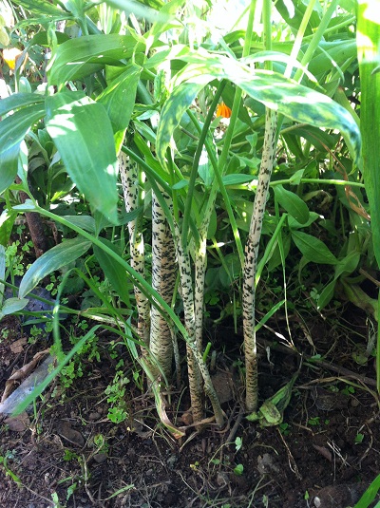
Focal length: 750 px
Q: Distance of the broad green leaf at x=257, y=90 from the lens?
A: The distance between the lens and the broad green leaf at x=257, y=90 is 86.0 cm.
